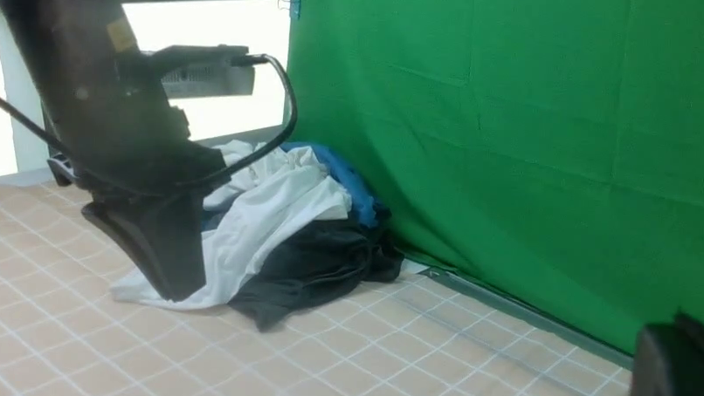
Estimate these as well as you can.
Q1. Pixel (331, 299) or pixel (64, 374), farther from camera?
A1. pixel (331, 299)

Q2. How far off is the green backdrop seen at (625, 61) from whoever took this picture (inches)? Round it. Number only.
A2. 24

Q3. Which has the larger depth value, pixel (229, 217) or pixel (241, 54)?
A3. pixel (229, 217)

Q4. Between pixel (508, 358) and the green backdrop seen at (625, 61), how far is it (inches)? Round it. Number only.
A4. 10

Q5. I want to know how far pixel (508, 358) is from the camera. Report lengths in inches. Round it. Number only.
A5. 25

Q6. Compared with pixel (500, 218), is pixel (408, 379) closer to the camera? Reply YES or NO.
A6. YES.

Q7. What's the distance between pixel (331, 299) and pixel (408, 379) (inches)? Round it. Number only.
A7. 5

